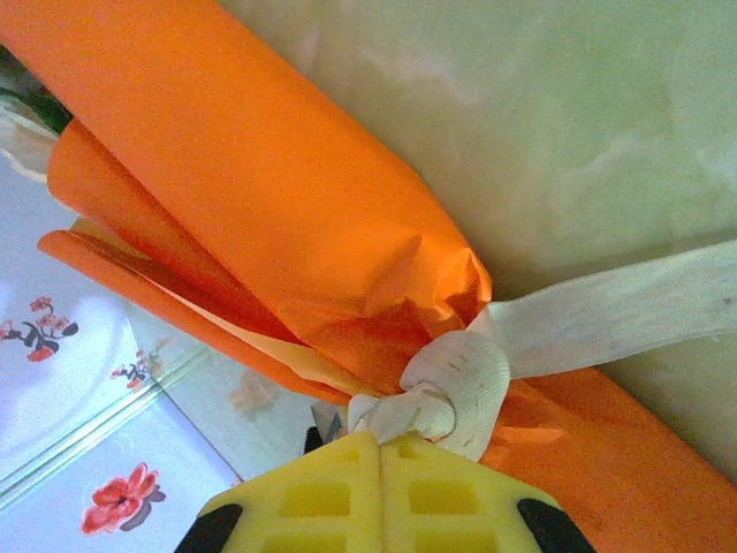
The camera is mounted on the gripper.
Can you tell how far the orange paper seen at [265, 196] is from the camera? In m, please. Depth: 0.125 m.
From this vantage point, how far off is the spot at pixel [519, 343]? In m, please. Somewhere near 0.126 m.
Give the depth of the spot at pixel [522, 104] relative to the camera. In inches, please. The camera is 4.5 in from the spot at pixel [522, 104].
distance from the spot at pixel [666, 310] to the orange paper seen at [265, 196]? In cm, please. Around 11.0 cm.
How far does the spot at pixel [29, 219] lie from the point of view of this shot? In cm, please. Looks like 39.3 cm.
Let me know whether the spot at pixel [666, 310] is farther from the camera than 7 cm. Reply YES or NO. YES
